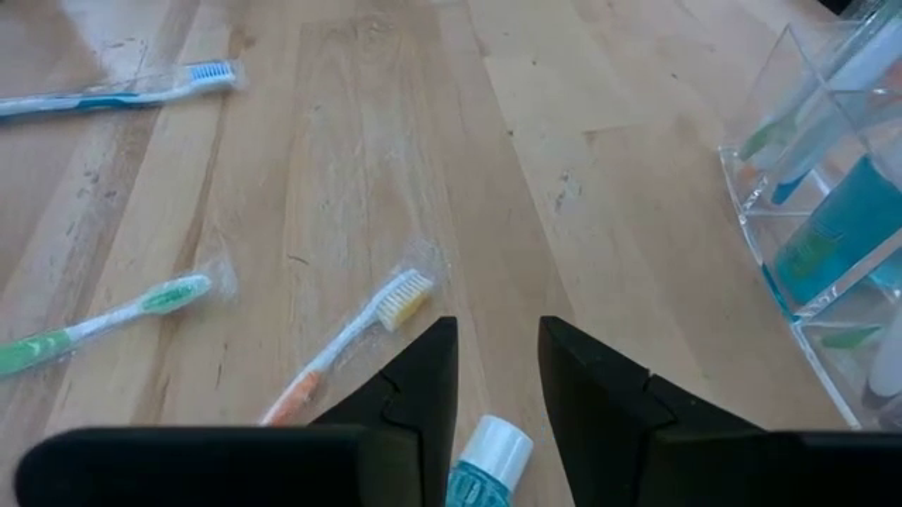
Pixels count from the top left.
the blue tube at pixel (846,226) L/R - Right
